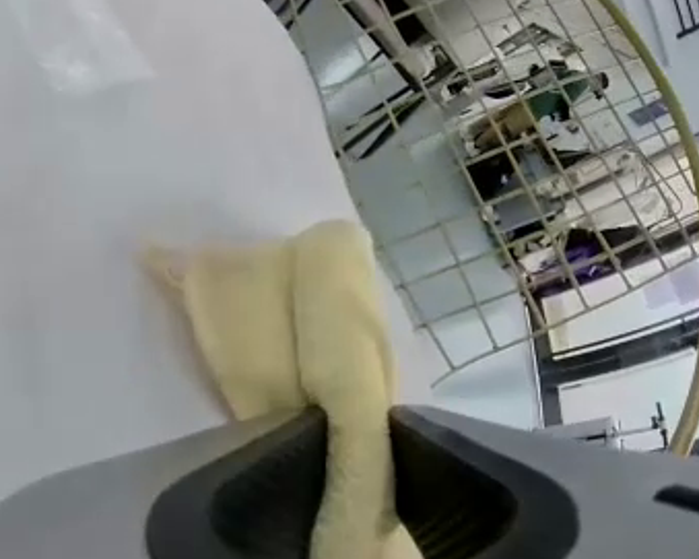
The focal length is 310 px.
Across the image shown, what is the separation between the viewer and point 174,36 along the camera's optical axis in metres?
0.136

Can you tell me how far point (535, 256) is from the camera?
7.461ft

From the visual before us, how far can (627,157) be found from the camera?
2.071m

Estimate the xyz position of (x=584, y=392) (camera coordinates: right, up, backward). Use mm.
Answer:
(1773, -892, -1961)

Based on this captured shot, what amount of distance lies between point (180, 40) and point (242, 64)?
0.153 feet

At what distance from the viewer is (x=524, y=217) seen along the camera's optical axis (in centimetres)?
214.2

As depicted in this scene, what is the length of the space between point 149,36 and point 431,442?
0.757 feet

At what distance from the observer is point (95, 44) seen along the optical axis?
0.332 feet

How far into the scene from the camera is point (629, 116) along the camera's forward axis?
220.4 cm

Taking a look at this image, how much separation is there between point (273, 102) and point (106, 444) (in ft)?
0.731

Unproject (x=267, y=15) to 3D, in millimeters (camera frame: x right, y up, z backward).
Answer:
(-70, 217, -200)

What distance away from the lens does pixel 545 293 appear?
2510 millimetres

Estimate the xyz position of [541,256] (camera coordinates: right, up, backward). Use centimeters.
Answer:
(155.4, 16.7, -226.2)

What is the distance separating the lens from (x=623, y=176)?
2257mm

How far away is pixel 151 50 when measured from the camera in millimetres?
125
